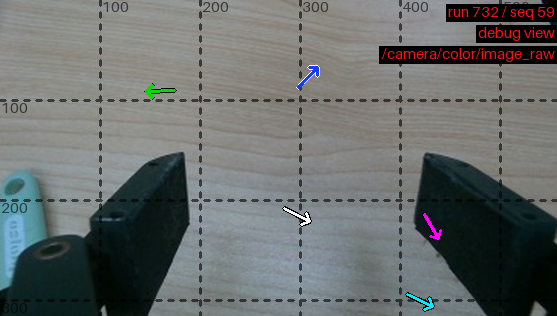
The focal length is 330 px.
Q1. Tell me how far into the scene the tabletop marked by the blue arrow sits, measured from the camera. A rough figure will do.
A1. 7 inches

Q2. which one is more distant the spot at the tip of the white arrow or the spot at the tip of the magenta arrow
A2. the spot at the tip of the white arrow

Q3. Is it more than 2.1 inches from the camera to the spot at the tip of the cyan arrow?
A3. yes

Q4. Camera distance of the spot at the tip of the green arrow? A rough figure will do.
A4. 7 inches

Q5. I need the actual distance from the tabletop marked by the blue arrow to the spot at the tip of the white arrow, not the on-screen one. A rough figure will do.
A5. 3 inches

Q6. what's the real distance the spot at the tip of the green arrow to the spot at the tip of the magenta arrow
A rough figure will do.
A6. 6 inches

